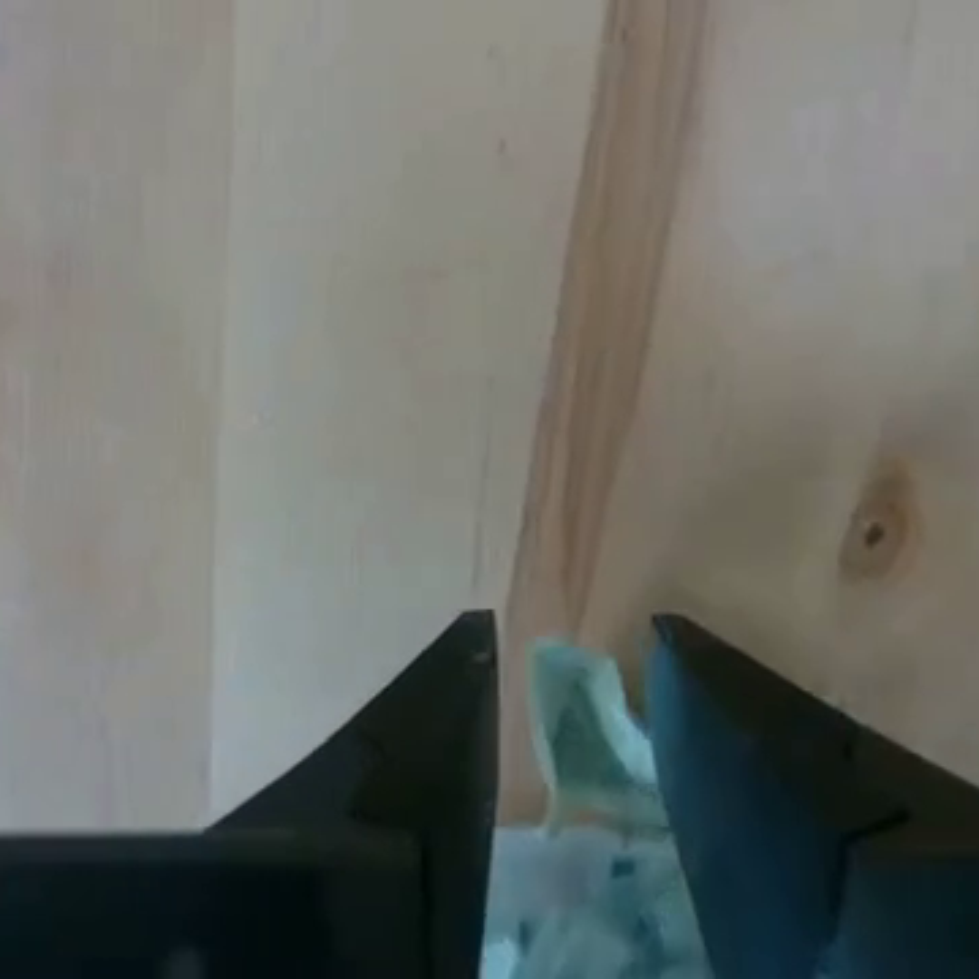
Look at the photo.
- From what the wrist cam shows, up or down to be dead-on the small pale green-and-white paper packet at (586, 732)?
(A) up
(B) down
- (B)
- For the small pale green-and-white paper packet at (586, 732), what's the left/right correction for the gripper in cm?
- Right: 0.3 centimeters
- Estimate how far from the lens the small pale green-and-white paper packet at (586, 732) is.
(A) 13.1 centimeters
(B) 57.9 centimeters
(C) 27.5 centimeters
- (A)
